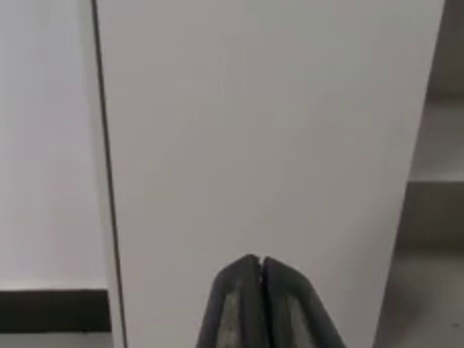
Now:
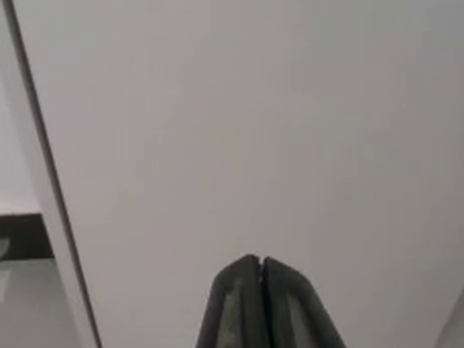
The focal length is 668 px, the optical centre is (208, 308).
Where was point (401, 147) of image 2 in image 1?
[327, 195]
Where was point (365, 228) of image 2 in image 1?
[311, 256]
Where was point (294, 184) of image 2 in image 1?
[260, 219]
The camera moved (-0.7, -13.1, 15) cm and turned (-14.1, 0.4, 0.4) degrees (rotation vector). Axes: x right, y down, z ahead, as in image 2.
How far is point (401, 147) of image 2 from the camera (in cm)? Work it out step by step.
Same point in image 1: (327, 195)
Lens distortion: small
With the camera's turn undone = (327, 195) rotated by (14.1, -0.4, -0.4) degrees = (330, 14)
Parallax in y = 14 - 147 = -133 px
Pixels from centre = 14 - 308 = -294 px
Depth = (focal length * move down - pixels from centre * move ahead) / parallax = (668 * (-13.1) - (-294) * 15) / (-133) = (-8750.8 - (-4410)) / (-133) = -4340.8 / (-133) = 32.6 cm
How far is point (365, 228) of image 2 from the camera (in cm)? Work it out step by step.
Same point in image 1: (311, 256)
Lens distortion: small
With the camera's turn undone = (311, 256) rotated by (14.1, -0.4, -0.4) degrees = (310, 83)
Parallax in y = 83 - 228 = -145 px
Pixels from centre = 83 - 308 = -225 px
Depth = (focal length * move down - pixels from centre * move ahead) / parallax = (668 * (-13.1) - (-225) * 15) / (-145) = (-8750.8 - (-3375)) / (-145) = -5375.8 / (-145) = 37.1 cm
